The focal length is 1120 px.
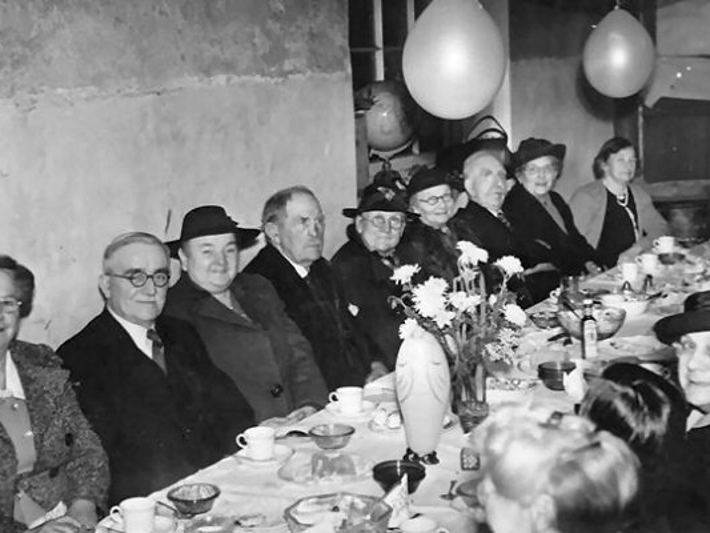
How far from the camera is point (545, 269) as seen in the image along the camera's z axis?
5.97 meters

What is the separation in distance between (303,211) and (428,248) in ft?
2.80

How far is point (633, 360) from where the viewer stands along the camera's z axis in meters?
3.74

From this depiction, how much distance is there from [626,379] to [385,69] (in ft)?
14.9

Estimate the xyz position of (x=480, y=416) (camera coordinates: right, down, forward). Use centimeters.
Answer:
(35, 42, 312)

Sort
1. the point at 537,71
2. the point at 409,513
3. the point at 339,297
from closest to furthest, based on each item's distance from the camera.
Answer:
the point at 409,513 < the point at 339,297 < the point at 537,71

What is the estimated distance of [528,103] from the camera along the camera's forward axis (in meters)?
7.51

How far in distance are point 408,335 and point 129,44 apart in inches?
69.6

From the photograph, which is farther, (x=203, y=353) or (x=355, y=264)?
(x=355, y=264)

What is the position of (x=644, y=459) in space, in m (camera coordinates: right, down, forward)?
(0.52, 0.35, 2.02)

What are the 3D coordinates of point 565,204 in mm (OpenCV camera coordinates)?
(1222, -360, 6485)

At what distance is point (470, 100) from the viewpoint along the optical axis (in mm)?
4757

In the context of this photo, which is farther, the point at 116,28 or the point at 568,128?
the point at 568,128

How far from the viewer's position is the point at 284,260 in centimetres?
449

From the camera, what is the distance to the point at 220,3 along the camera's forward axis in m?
4.54

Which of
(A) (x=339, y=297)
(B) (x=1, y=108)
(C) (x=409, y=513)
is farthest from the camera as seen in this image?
(A) (x=339, y=297)

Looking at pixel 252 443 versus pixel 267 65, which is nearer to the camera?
pixel 252 443

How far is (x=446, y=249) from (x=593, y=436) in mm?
3569

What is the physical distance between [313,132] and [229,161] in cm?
75

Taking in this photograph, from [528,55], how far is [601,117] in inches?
52.4

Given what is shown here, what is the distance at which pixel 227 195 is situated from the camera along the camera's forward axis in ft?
15.3

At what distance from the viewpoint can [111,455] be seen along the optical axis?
3411 mm

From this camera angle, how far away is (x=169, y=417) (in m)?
3.55
